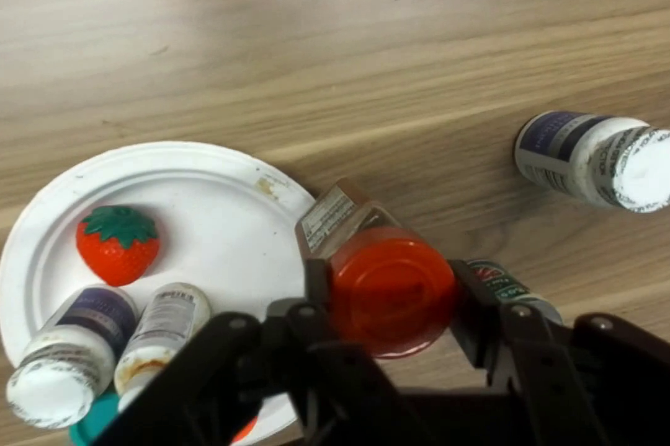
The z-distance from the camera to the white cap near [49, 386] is 8.5 inches.
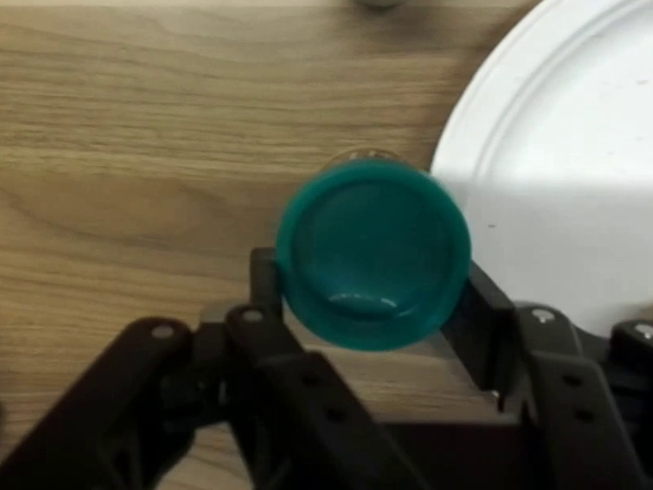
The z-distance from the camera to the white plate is 9.2 inches.
